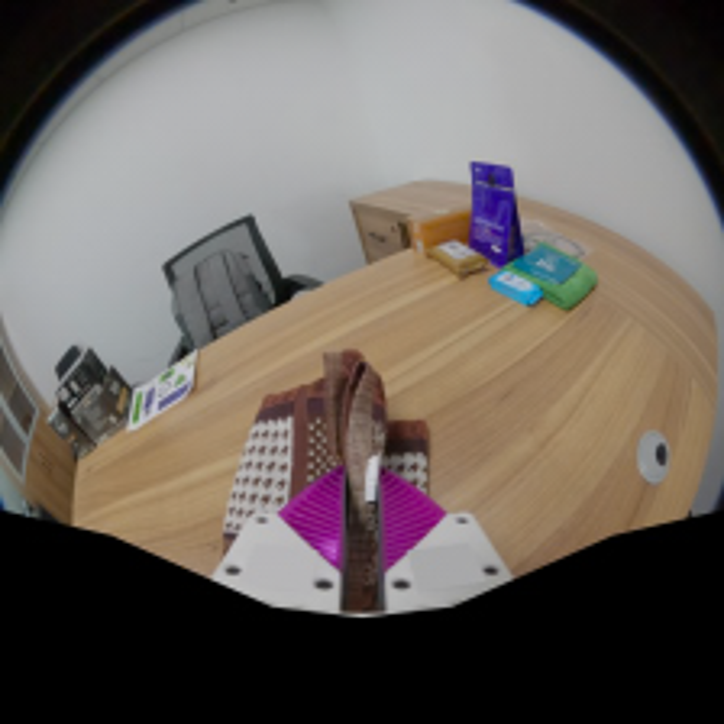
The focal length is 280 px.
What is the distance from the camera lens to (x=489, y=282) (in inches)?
16.29

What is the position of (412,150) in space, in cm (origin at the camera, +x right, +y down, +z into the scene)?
(26.4, -111.9, 117.4)

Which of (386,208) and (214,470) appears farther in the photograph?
(386,208)

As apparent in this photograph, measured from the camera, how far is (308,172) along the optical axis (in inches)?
50.13

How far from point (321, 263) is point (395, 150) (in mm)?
825

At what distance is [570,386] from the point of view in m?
0.26

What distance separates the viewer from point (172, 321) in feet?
4.43

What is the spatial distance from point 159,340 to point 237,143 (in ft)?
3.92

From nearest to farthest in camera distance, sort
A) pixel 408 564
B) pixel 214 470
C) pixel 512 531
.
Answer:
1. pixel 408 564
2. pixel 512 531
3. pixel 214 470

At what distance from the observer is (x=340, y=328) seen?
0.43 m

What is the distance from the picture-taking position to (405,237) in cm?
92.1

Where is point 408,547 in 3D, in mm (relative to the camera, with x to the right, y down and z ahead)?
(16, 63, 80)

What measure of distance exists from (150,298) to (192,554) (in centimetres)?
151.6

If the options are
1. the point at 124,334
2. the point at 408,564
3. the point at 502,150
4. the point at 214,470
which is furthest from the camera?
the point at 124,334

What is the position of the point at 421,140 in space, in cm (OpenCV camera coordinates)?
(29.8, -110.5, 106.8)

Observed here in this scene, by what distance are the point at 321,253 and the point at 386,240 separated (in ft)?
2.11

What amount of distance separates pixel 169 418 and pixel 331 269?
142.8cm

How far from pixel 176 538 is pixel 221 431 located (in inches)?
6.54

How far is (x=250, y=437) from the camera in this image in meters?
0.30

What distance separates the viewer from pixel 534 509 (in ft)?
0.60

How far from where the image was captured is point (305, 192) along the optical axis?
4.364 ft

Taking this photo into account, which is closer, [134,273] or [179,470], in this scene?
[179,470]
